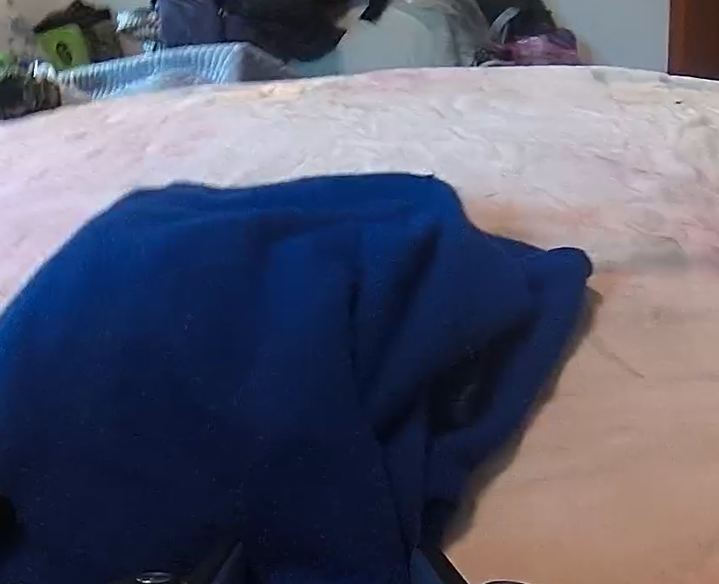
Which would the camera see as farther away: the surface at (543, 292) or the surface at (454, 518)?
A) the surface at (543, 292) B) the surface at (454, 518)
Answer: A) the surface at (543, 292)
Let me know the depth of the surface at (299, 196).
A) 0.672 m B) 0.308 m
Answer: B) 0.308 m
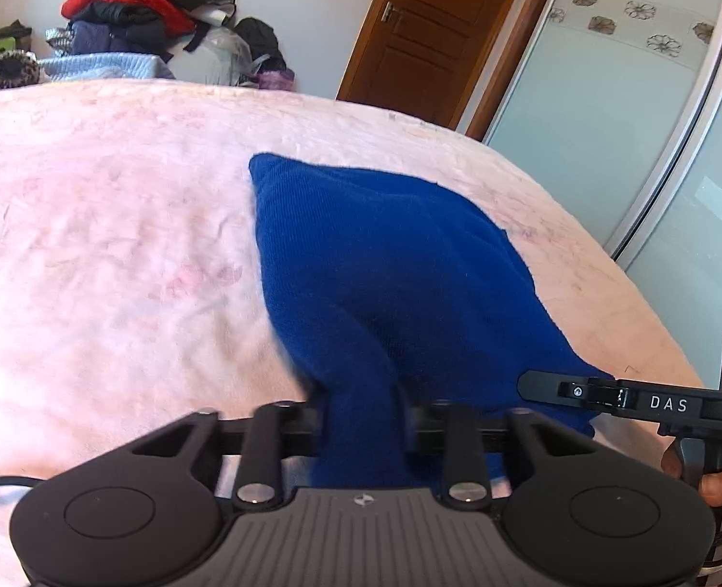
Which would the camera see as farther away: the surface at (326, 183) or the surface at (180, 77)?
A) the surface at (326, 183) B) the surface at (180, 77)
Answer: B) the surface at (180, 77)
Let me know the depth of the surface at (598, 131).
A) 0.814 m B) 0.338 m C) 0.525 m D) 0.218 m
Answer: A) 0.814 m
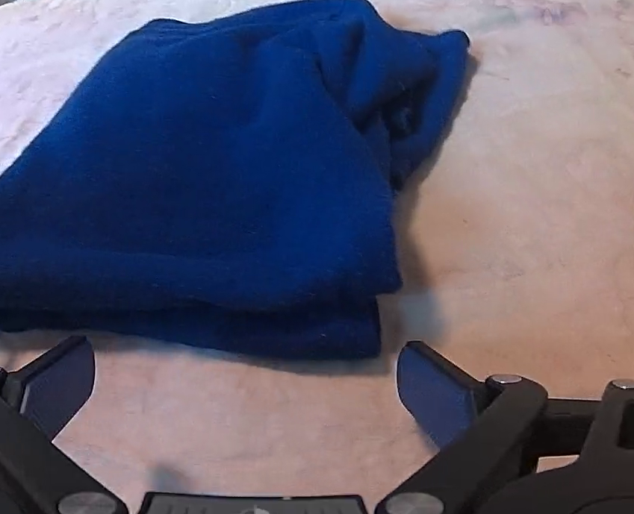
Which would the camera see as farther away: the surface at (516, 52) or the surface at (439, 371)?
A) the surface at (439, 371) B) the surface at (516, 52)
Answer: B) the surface at (516, 52)
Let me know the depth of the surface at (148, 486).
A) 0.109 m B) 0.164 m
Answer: B) 0.164 m
